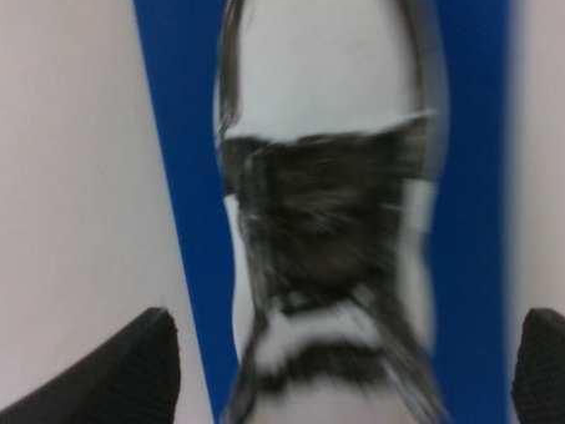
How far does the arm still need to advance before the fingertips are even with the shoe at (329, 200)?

~16 mm

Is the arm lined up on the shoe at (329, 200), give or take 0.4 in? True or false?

False

